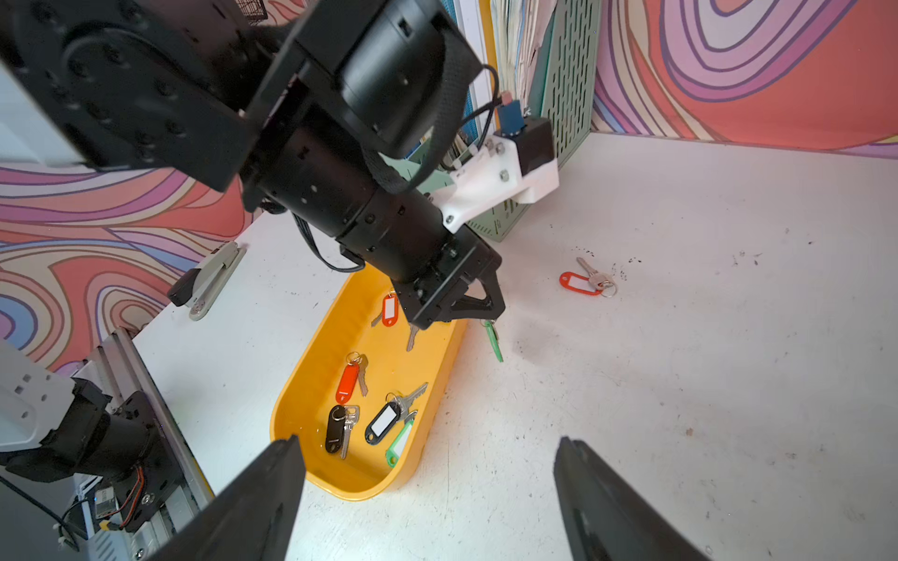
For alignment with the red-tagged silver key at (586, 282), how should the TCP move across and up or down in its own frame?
right by 7.2 inches, down by 3.3 inches
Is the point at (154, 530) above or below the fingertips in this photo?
below
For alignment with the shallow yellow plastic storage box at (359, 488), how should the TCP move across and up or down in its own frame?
left by 2.7 inches, down by 7.9 inches
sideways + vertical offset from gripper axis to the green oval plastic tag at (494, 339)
right by 2.5 inches, down by 4.9 inches
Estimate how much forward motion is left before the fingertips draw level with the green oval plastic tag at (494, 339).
around 8.9 inches
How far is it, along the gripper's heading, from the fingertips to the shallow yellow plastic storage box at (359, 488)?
around 4.6 inches
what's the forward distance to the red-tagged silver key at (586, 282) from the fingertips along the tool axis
around 11.0 inches
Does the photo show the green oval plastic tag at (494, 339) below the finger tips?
no
